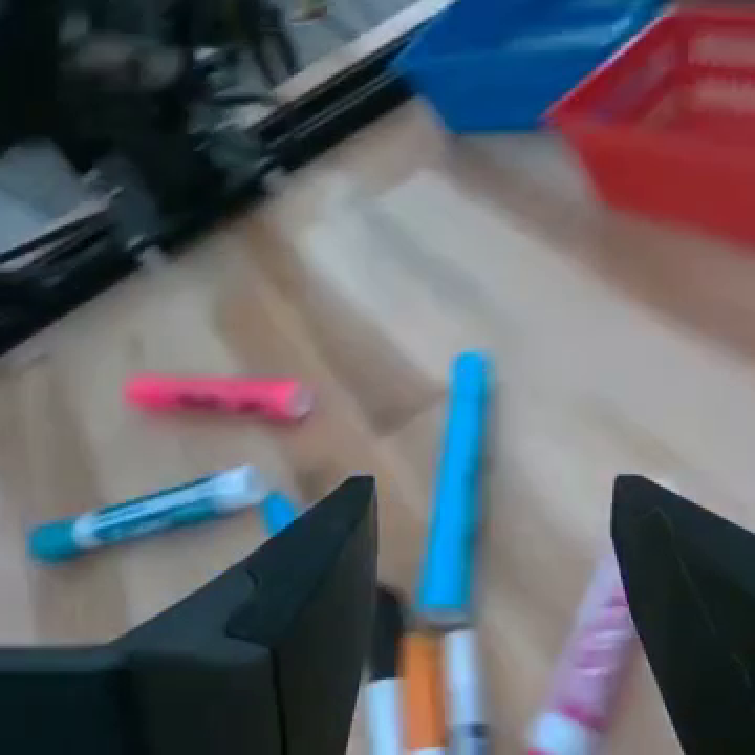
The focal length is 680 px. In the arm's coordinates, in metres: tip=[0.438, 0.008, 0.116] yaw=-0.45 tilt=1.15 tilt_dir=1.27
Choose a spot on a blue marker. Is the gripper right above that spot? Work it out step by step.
Blue marker: at (449, 481)
Spot straight below the gripper: (601, 727)
Offset right in the picture ≈ -0.042 m
Offset up in the picture ≈ 0.092 m
Picture right, in the arm's axes = (cos(yaw), sin(yaw)) = (cos(-0.45), sin(-0.45)) = (0.900, -0.435)
Picture up, in the arm's axes = (-sin(yaw), cos(yaw)) = (0.435, 0.900)
Move = offset right · picture right + offset up · picture up = -0.042 · (0.900, -0.435) + 0.092 · (0.435, 0.900) = (0.002, 0.101) m
Target = tip + move = (0.438, 0.008) + (0.002, 0.101) = (0.440, 0.109) m
Length of the move = √(0.002² + 0.101²) = 0.101 m
Lined up (within 0.02 m)? 0.101 ≥ 0.02, so no
